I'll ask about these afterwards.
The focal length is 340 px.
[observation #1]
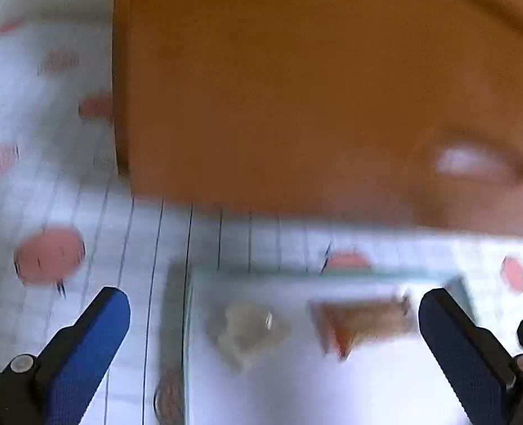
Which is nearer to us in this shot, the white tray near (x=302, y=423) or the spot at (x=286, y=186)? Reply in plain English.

It's the spot at (x=286, y=186).

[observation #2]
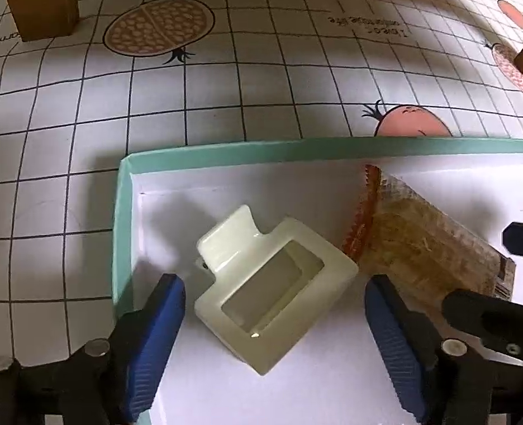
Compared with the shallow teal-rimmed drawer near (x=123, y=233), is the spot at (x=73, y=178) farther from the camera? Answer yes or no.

Yes

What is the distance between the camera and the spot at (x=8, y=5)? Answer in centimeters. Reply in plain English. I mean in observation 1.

It's roughly 41.5 cm from the lens.

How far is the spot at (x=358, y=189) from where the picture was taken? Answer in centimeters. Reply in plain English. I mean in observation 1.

Depth: 19.3 cm.

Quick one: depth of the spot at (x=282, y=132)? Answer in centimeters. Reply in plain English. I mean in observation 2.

The depth is 17.7 cm.

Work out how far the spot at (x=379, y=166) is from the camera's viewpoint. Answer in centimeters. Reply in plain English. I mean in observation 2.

Depth: 16.5 cm.

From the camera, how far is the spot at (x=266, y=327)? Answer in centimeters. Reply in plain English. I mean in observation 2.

About 11.1 cm.

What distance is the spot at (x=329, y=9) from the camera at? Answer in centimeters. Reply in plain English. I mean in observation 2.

The camera is 22.5 cm from the spot at (x=329, y=9).

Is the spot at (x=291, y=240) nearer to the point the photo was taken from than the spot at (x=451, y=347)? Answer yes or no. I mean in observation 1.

No

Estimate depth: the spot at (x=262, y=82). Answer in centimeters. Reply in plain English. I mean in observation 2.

The depth is 18.6 cm.

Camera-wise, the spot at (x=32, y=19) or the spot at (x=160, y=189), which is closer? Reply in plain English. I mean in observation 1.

The spot at (x=160, y=189) is closest.

